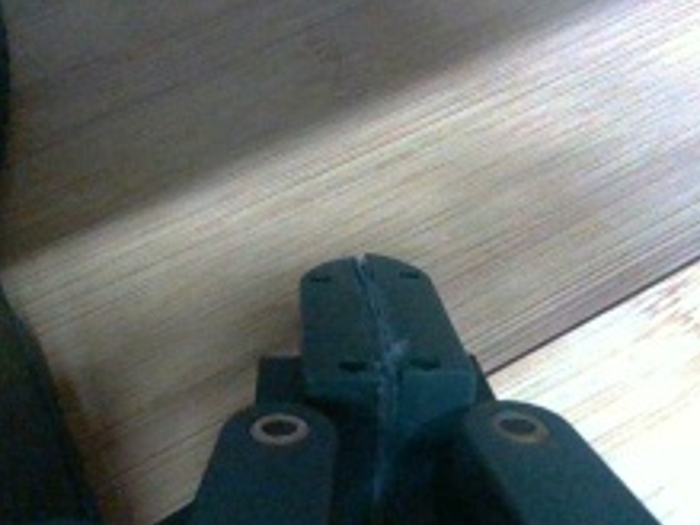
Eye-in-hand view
Question: What's the distance to point 145,398 from the camera position (mm)?
Answer: 112 millimeters

Question: Could you work out the distance between point 250,507 and point 151,238 (mm)?
Answer: 78 millimeters

Question: What's the camera's distance to point 519,465 (mm)?
Answer: 67 millimeters

Question: Which sits further from the lens, point 250,507 or point 365,283?
Answer: point 365,283

Question: Depth check: which is nearer the camera, point 608,478 or point 151,238?
Answer: point 608,478

Question: What's the camera's distance to point 282,510 (mm)?
Answer: 59 millimeters

Question: How far do you reckon point 365,283 is from point 519,465 (mm)?
Answer: 35 millimeters

Question: Length of the straight line joining point 145,398 and point 608,478 (mm)?
Answer: 75 millimeters

